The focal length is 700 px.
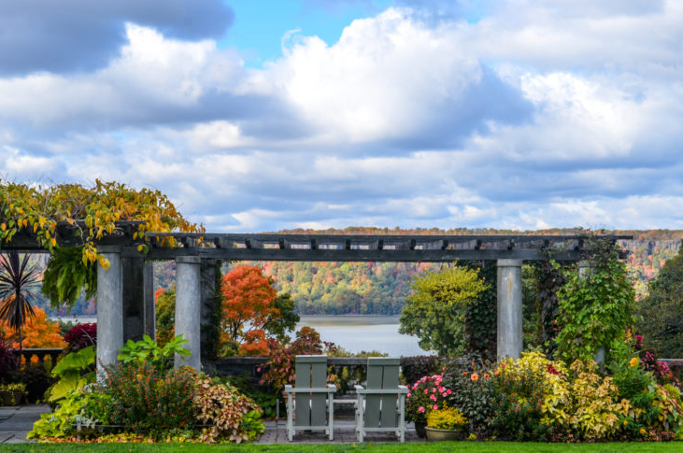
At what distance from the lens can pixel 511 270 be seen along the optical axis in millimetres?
9437

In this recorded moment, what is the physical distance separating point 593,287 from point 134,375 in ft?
19.4

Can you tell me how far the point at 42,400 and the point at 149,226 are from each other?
4.55 metres

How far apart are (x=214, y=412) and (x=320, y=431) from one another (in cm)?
142

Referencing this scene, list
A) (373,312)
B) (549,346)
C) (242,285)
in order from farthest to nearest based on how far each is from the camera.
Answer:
(373,312) → (242,285) → (549,346)

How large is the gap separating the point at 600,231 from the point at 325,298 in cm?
1625

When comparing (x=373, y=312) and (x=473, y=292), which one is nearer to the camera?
(x=473, y=292)

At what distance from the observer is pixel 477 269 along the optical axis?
15.1 metres

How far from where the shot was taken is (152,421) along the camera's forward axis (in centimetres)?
816

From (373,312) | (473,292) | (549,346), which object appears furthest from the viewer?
(373,312)

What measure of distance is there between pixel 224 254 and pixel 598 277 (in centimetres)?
487

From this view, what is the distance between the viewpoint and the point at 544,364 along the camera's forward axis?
8.64m

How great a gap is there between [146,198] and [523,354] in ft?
18.3

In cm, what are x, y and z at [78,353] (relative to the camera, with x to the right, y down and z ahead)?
(-359, 173, 953)

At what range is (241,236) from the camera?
906cm

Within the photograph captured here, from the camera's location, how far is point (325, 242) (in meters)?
9.19

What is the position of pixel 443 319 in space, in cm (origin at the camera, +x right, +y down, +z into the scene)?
(316, 290, 2170)

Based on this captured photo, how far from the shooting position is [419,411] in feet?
27.8

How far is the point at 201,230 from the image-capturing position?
9.91 m

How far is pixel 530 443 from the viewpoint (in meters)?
8.02

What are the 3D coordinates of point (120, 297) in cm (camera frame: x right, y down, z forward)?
(-288, 92, 908)

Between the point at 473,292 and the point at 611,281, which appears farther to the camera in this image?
the point at 473,292
